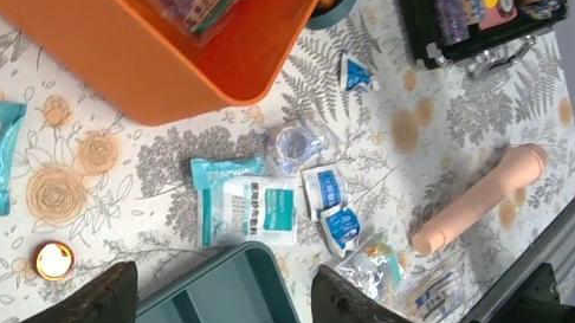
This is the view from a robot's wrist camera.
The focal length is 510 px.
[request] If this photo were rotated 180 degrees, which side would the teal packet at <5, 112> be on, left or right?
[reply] right
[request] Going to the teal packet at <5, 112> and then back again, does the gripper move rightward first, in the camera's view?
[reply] no
